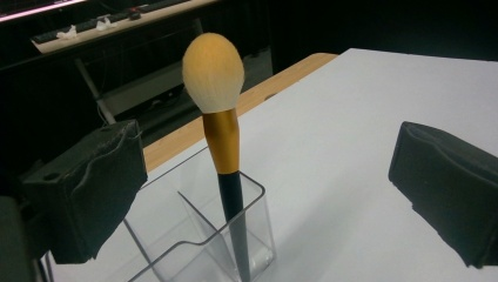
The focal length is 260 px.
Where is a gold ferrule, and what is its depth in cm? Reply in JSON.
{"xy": [220, 121], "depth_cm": 17.2}
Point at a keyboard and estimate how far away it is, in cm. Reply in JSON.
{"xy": [46, 38], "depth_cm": 112.1}
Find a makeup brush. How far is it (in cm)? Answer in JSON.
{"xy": [213, 67], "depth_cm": 15.8}
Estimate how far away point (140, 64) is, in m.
1.652
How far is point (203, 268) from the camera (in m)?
0.162
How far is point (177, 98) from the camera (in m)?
2.242
